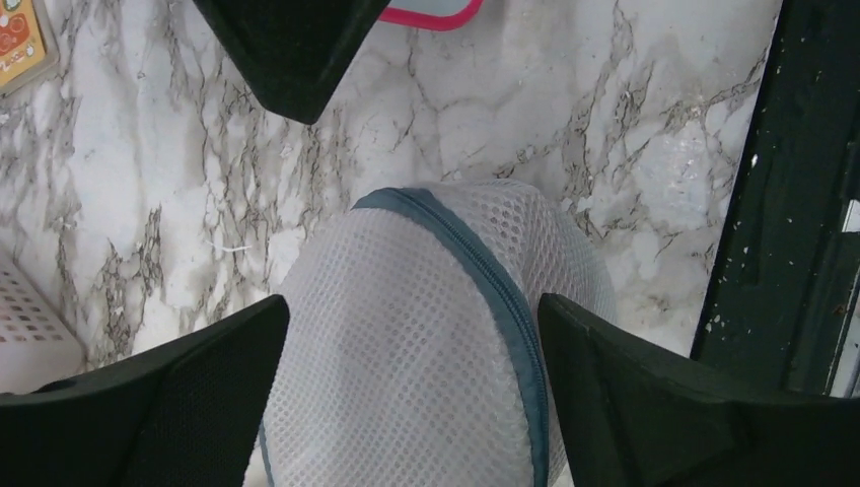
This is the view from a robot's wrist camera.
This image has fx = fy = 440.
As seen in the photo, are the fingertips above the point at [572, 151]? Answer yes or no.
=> No.
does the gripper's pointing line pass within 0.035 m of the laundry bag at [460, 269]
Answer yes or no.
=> yes
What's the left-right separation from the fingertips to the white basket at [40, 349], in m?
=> Close to 0.276 m left.
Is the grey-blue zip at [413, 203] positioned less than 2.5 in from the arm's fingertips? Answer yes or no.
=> yes
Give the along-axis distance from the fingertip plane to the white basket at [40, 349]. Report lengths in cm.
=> 6.6 cm from the fingertips.
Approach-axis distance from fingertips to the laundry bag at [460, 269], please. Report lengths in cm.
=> Approximately 1.1 cm.
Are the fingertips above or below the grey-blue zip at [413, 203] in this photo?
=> In the photo, the fingertips are below the grey-blue zip at [413, 203].
